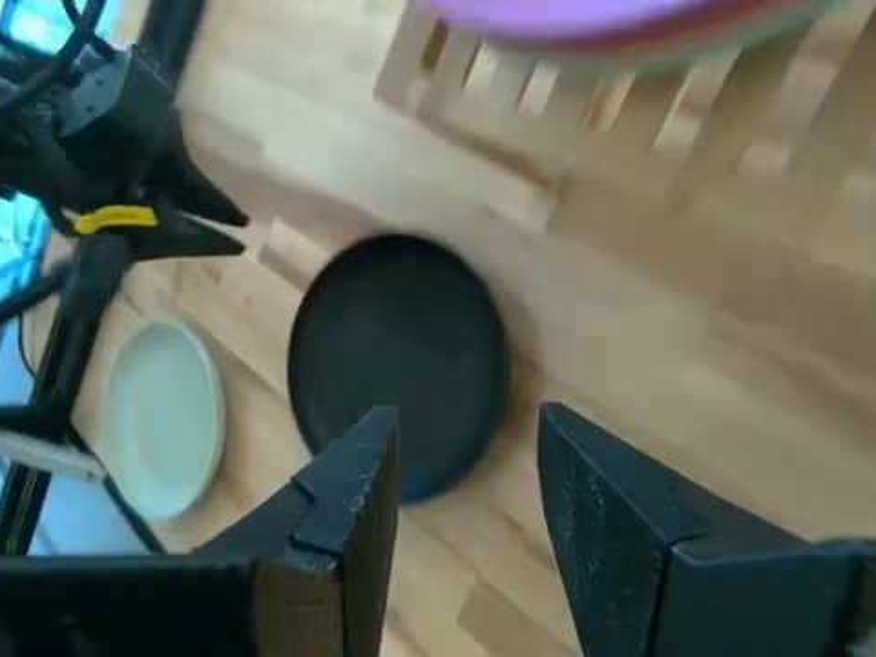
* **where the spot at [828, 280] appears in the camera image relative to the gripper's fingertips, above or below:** Above.
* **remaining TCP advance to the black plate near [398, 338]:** 32 centimeters.
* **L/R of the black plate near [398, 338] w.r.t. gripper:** Left.
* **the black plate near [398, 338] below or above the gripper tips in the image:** Above.
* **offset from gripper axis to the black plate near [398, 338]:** Left 2 centimeters, down 11 centimeters.
